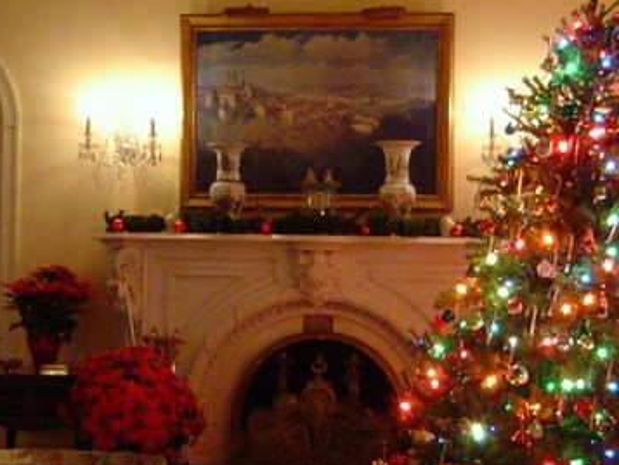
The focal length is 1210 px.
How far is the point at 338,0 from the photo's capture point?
6656 mm

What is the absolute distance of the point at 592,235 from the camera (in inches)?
191

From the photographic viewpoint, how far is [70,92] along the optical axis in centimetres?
671

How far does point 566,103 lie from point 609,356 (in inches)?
40.5

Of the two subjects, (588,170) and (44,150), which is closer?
(588,170)

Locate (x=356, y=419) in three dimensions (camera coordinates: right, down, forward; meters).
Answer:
(0.25, 1.00, 6.50)

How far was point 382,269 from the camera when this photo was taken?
6.39 meters

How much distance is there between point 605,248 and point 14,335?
3.43 metres

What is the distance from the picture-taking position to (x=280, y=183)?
663cm

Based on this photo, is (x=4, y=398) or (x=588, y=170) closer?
(x=588, y=170)

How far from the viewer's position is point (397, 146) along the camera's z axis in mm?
6436

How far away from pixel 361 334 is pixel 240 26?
179 cm

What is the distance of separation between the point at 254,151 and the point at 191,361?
120 cm

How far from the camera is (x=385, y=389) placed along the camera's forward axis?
21.6 feet

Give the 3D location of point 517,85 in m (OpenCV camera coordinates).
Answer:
(1.12, -0.79, 6.54)

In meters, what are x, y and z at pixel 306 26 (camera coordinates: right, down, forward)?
(-0.02, -1.12, 6.59)

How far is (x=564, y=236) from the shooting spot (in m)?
4.88

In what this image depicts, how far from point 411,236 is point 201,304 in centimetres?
117

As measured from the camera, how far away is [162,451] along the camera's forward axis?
4.53 meters

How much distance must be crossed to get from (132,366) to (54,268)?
1.94 meters
